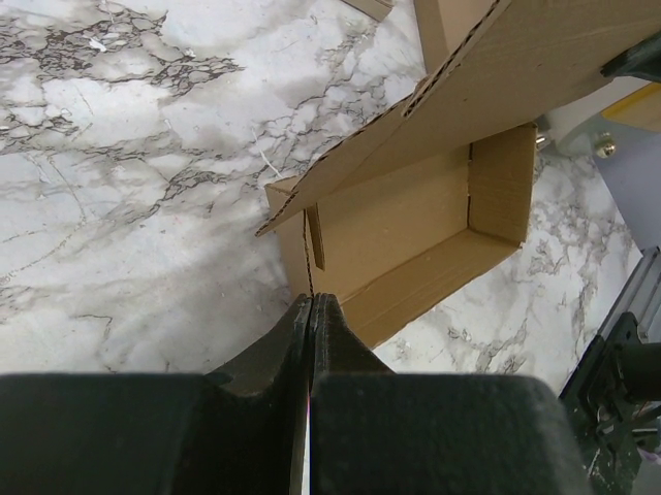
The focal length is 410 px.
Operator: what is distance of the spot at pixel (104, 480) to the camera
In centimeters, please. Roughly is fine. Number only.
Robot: 3
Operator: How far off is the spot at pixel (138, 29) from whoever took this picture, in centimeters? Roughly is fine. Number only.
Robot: 25
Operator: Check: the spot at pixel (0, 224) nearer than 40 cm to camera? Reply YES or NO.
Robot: YES
